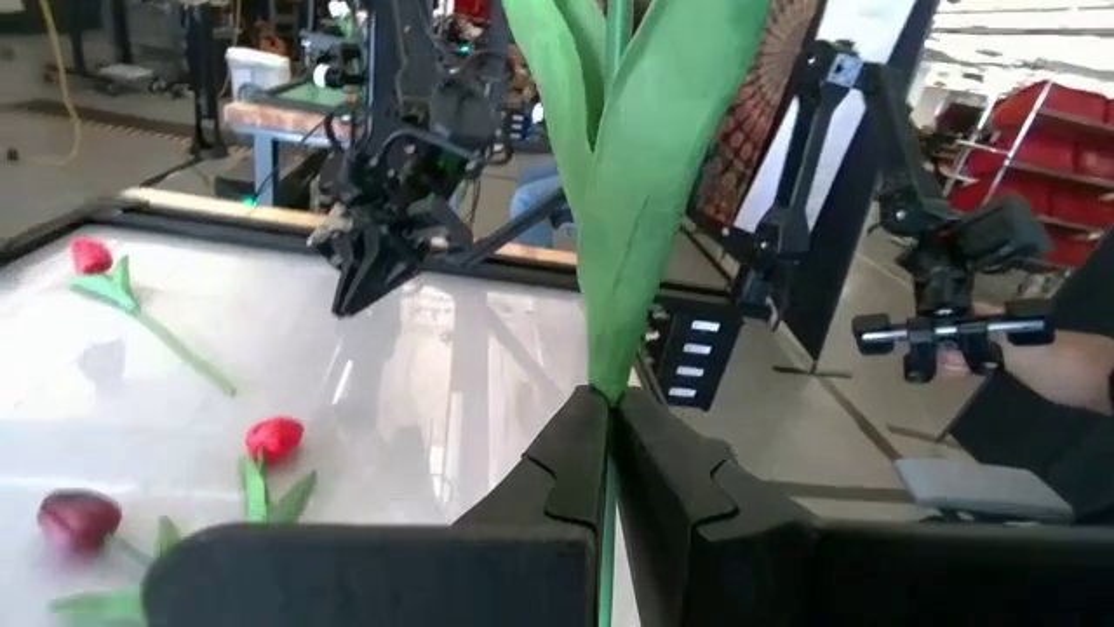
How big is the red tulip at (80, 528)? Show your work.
Physical span: about 3.9 cm
Edge pixels: (80, 490), (80, 554)
Span in the image = 554 - 490 = 64 px
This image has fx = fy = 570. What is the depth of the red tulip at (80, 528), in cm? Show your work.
Distance from the camera = focal length * physical span / span in the image = 570 * 3.9 / 64 = 34.7 cm
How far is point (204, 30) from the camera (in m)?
3.98
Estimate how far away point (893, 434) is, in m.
2.38
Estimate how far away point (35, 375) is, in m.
0.48
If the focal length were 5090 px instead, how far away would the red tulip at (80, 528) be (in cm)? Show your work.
Distance from the camera = focal length * physical span / span in the image = 5090 * 3.9 / 64 = 310.2 cm
